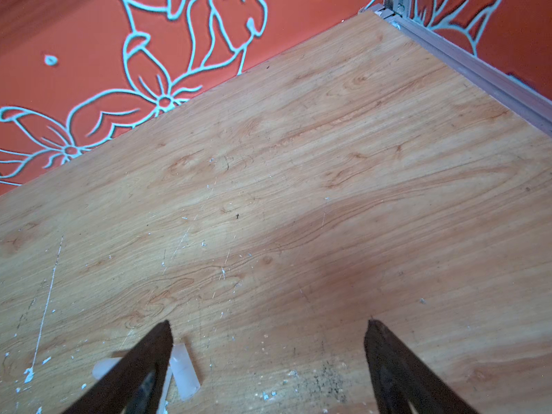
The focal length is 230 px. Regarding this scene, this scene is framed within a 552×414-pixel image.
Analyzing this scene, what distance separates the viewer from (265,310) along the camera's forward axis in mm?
202

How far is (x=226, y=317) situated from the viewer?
0.687ft

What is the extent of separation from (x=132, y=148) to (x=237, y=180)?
247 mm

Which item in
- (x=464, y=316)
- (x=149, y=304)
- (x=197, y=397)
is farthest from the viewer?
(x=149, y=304)

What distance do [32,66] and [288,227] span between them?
1.613 ft

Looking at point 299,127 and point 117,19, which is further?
point 117,19

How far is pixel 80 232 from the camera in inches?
13.10

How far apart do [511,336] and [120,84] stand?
58.1 centimetres

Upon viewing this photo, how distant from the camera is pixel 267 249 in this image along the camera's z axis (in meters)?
0.230

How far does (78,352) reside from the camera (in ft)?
0.776

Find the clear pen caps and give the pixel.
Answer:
(184,371)

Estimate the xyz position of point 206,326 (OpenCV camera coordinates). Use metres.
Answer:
(-0.064, 0.101, 0.211)

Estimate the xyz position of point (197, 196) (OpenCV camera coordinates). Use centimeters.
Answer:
(-10.1, -1.3, 29.5)

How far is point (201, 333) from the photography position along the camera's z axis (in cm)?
20.9

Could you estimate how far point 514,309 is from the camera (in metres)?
0.157

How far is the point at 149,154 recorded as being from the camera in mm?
377

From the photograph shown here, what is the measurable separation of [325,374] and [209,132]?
12.53 inches

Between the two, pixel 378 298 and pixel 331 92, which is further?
pixel 331 92
